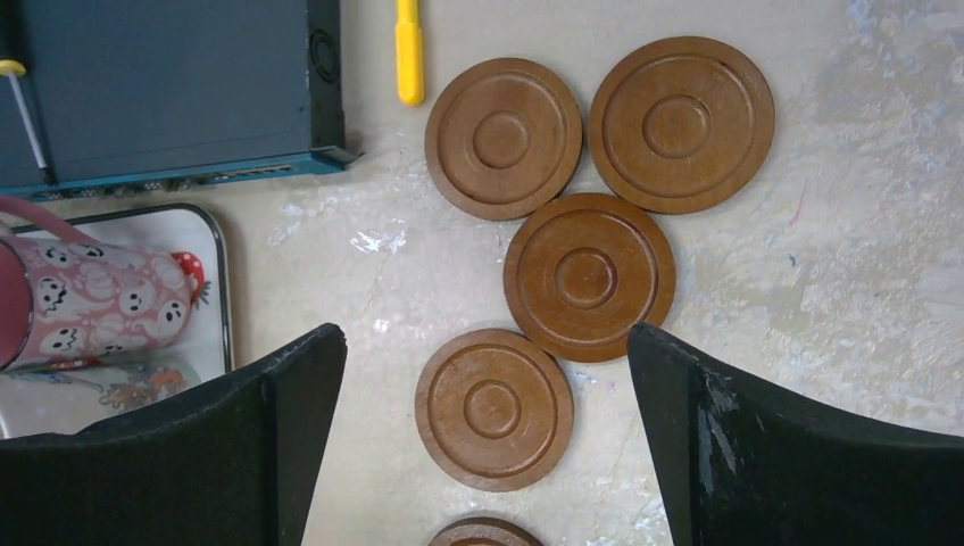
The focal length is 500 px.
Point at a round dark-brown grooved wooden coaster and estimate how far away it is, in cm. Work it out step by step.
Location: (590, 266)
Edge pixels: (523, 331), (653, 221)
Span in pixels = sqrt((653 - 523)^2 + (331 - 221)^2) = 170 px
True span: about 10.8 cm
Distance from the camera = focal length * true span / span in pixels = 500 * 10.8 / 170 = 31.8 cm
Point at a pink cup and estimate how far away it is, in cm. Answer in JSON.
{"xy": [91, 295], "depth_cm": 32.5}
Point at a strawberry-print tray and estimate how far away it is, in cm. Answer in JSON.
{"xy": [55, 400], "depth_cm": 29.8}
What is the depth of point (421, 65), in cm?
34.9
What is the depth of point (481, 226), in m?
0.347
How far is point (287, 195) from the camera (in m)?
0.389
